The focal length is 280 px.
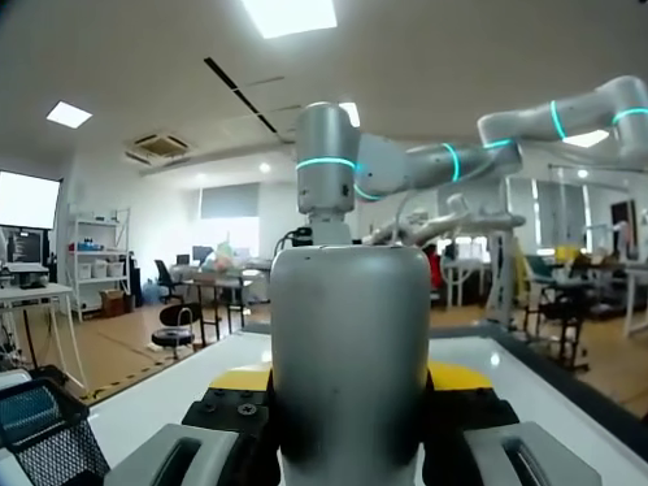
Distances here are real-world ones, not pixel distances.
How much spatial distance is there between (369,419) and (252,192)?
5.64 meters

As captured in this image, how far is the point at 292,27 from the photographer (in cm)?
158.0

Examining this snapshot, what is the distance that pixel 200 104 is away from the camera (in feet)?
8.75

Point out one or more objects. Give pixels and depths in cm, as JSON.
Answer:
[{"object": "probe", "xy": [349, 368], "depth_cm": 6.9}]

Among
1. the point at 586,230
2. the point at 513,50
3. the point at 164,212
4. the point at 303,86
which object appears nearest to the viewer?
the point at 513,50

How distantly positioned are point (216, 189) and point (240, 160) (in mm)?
1550

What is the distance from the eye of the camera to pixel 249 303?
5285 mm

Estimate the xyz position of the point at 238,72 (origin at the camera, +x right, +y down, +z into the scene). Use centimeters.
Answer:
(-86.1, -161.0, 216.8)

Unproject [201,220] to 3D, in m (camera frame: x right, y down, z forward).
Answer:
(-2.660, -0.491, 5.556)

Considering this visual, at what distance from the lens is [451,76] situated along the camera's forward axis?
212.7cm

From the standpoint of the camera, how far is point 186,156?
422.5 cm

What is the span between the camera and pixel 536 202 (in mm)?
4099

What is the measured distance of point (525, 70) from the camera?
1697mm

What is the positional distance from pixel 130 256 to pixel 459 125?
5.76 metres

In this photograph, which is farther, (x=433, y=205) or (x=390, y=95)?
(x=433, y=205)

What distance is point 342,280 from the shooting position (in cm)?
7.1

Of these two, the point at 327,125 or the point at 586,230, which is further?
the point at 586,230

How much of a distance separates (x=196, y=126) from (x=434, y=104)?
3.02 m
